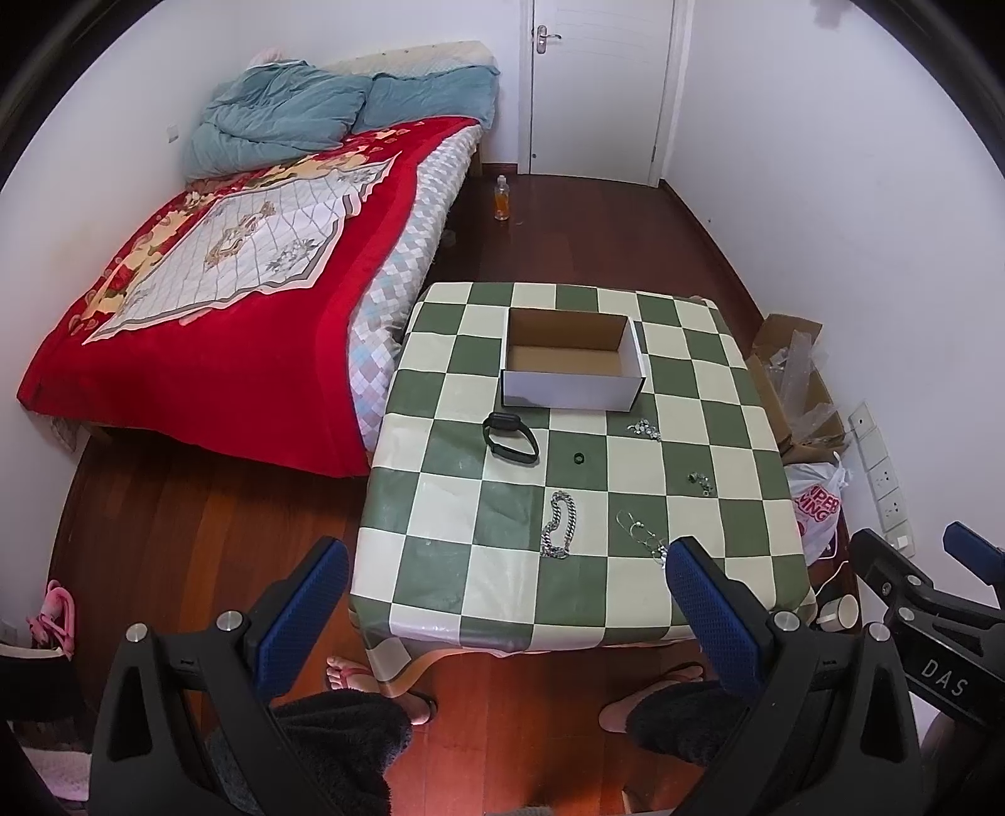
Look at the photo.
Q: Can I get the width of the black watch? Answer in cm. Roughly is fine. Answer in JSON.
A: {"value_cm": 7}
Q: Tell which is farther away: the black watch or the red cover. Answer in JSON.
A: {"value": "red cover"}
